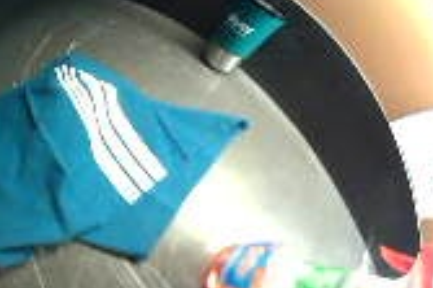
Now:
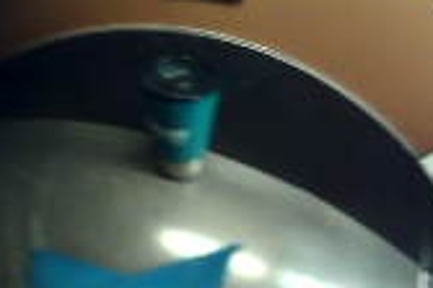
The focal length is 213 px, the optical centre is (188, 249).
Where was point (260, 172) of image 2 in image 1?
[271, 98]
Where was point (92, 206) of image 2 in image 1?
[138, 55]
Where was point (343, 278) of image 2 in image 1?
[315, 200]
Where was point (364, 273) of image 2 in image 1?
[330, 208]
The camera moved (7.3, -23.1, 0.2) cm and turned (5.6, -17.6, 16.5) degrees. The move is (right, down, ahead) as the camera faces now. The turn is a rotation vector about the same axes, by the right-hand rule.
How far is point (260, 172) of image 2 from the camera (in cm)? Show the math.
Match in image 1: (271, 98)
Lens distortion: too large to triangulate
Estimated depth ≈ 36.2 cm
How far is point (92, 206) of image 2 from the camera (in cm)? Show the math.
Match in image 1: (138, 55)
Lens distortion: too large to triangulate
Estimated depth ≈ 34.1 cm
